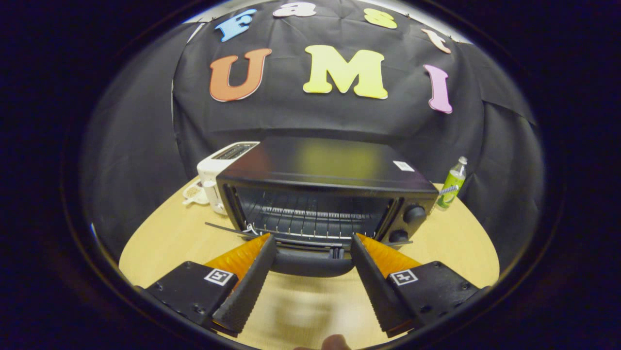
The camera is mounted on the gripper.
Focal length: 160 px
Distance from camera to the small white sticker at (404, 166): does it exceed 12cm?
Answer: yes
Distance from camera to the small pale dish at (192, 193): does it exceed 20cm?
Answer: yes
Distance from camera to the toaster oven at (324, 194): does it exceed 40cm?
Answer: no
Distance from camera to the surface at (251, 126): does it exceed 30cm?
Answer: yes
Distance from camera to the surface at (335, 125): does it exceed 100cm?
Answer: no
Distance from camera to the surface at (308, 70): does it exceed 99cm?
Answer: no
